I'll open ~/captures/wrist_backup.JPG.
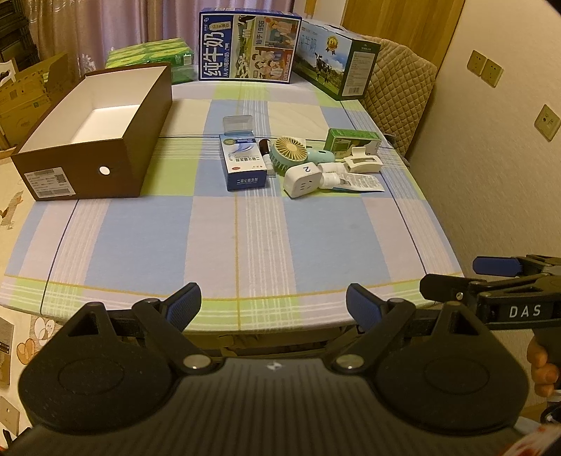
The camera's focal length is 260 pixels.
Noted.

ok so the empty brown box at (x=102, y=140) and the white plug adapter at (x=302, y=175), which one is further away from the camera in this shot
the white plug adapter
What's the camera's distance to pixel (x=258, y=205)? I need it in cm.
41.5 cm
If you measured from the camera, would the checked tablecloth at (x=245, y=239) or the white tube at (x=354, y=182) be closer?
the checked tablecloth
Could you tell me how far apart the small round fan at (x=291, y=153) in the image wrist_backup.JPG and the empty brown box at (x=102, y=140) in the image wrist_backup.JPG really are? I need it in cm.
30.7 cm
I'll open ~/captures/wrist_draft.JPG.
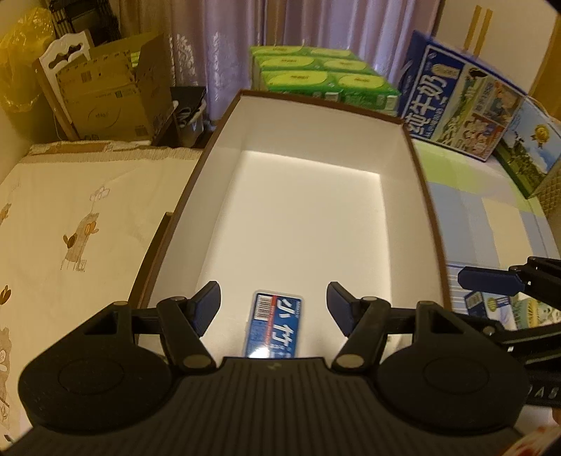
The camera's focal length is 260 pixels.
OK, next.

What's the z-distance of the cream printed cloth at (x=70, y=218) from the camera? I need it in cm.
65.7 cm
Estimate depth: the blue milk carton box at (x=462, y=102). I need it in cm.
39.2 cm
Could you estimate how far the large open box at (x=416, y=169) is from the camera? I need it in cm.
28.0 cm
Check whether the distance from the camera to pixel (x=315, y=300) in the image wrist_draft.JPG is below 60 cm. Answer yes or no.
yes
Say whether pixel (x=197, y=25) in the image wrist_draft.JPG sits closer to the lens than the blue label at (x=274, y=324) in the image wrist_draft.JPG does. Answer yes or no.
no
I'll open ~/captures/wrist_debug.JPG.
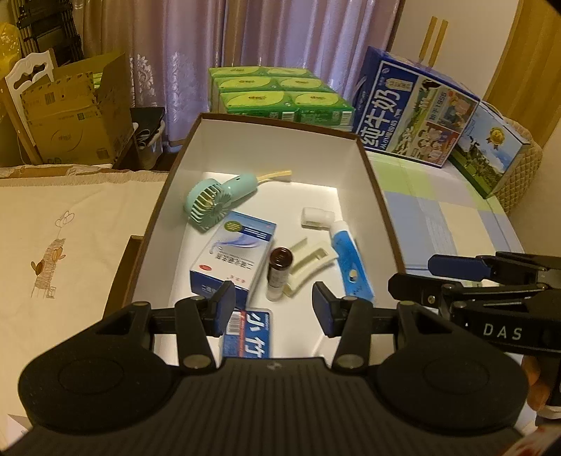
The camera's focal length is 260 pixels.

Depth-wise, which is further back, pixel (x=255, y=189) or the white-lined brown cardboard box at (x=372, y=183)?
pixel (x=255, y=189)
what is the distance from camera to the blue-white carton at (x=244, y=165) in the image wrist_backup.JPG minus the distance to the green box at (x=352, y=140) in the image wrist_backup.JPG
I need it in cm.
-8.5 cm
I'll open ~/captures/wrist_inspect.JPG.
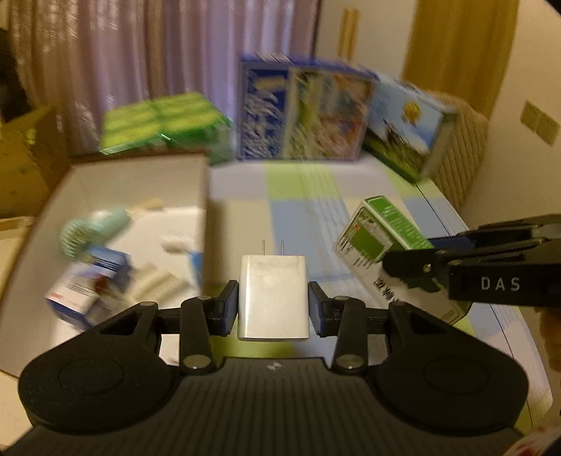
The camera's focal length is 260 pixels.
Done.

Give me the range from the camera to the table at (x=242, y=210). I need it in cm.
45.1 cm
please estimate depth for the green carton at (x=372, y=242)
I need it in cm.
18.8 cm
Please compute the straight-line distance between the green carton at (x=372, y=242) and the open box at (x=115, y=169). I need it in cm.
38.6 cm
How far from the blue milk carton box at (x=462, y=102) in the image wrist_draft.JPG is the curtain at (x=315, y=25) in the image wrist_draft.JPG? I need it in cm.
104.1 cm
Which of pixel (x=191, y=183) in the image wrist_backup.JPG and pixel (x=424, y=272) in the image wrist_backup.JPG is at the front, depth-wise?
pixel (x=424, y=272) in the image wrist_backup.JPG
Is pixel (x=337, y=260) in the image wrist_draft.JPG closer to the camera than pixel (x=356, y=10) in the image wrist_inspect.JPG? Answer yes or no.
yes
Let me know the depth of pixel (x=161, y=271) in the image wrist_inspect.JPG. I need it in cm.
31.0 cm
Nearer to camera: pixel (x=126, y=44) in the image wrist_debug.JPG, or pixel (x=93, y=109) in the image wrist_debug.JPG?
pixel (x=93, y=109) in the image wrist_debug.JPG
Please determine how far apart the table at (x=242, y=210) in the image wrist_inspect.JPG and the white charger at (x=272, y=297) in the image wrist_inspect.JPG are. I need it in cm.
32.4 cm
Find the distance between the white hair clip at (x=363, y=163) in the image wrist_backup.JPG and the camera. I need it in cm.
48.5 cm
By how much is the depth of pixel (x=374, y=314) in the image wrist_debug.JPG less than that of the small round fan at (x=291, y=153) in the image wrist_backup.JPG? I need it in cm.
35.0 cm
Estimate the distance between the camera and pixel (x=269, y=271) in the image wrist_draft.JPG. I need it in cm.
31.5 cm
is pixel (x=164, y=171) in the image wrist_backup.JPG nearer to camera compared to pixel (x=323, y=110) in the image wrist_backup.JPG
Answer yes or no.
yes
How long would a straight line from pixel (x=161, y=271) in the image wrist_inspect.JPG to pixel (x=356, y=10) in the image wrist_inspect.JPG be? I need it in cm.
107.3 cm
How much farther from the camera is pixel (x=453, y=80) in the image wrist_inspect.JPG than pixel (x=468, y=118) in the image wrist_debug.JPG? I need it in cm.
15.1 cm
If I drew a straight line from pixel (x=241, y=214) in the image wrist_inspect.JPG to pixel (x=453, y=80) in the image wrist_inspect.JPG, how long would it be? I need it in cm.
79.5 cm
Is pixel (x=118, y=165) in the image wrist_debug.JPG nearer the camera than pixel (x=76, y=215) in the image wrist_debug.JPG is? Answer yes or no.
no
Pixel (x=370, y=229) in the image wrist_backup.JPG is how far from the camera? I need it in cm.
41.4 cm
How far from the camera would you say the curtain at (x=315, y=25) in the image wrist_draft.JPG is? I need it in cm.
106.3 cm
